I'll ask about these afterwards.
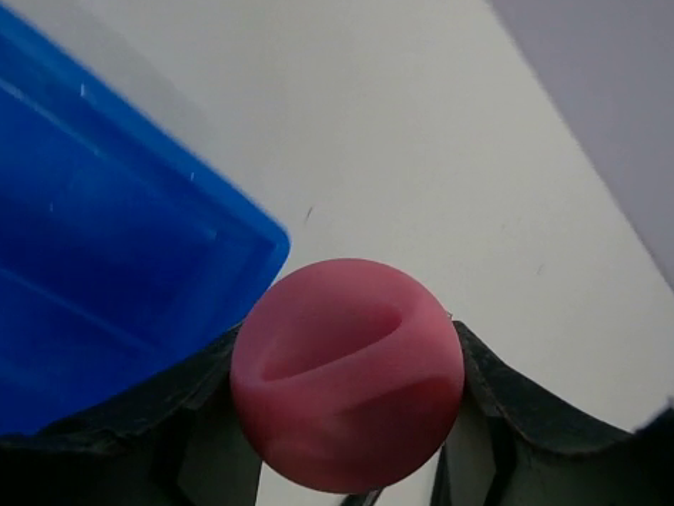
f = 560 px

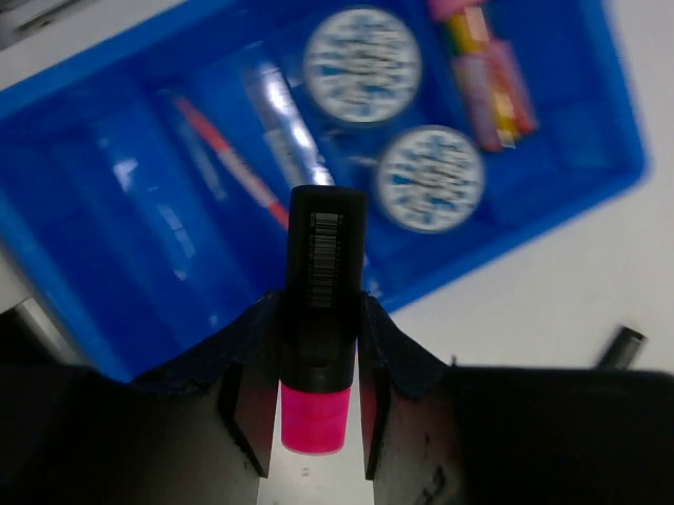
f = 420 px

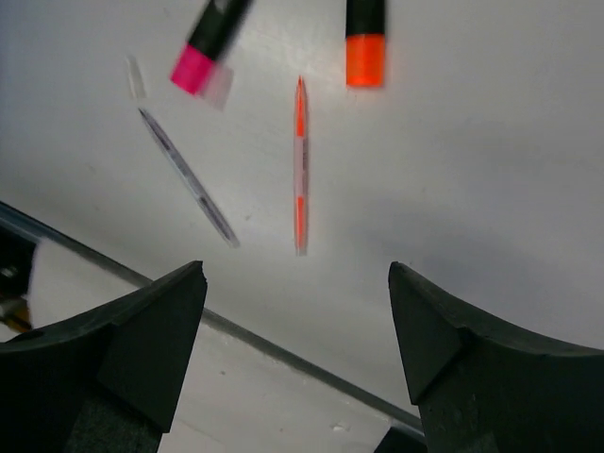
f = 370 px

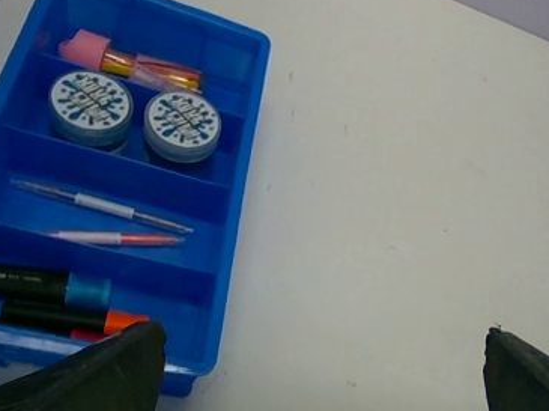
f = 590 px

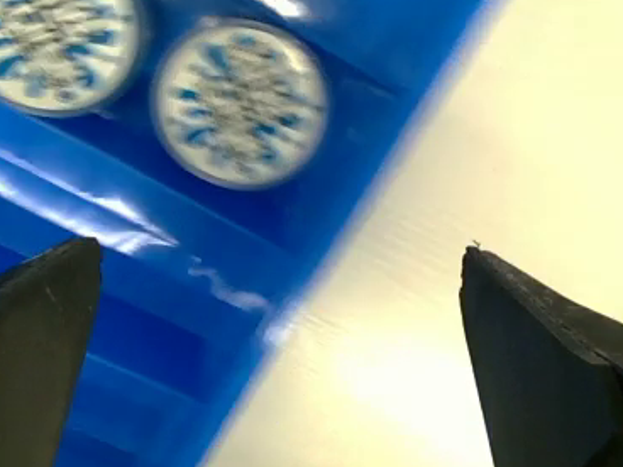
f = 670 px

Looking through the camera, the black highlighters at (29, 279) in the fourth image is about 18.6 inches away.
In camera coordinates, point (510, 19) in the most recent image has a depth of 12.8 inches.
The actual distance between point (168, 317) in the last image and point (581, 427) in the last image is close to 11.4 inches.
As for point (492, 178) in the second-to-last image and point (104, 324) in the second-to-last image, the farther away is point (492, 178) in the second-to-last image.
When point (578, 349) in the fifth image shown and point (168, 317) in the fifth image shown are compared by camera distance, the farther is point (168, 317) in the fifth image shown.
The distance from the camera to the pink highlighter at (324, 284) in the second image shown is 5.4 inches.
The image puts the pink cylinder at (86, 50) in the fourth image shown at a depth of 22.6 inches.
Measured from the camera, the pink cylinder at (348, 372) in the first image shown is 3.9 inches away.
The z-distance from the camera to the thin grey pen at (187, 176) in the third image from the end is 12.9 inches.
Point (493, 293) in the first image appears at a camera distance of 21.7 inches.
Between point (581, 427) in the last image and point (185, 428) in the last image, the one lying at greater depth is point (185, 428) in the last image.
